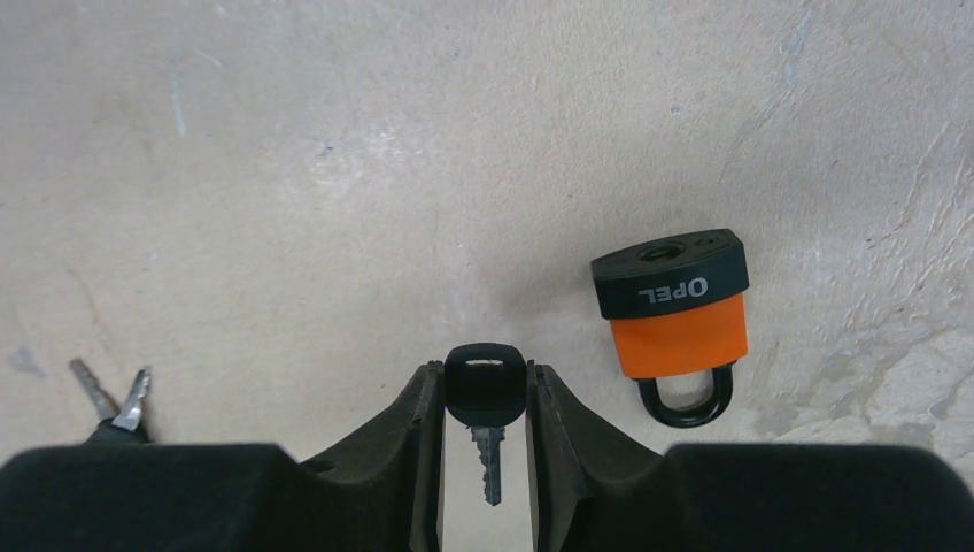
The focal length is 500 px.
Of the right or left border of the picture, which does the padlock sit away from? Answer in JSON. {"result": "left"}
If the gripper ignored the item closer to the image's top edge, which of the key at 485,367 or the padlock would it pick? Answer in JSON. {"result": "the key"}
Someone meant to say 'the left one' of the key at 485,367 and the padlock, as the camera sees them, but said 'the right one' by mistake. Which did they intend, the key at 485,367 or the padlock? Answer in JSON. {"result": "the key"}
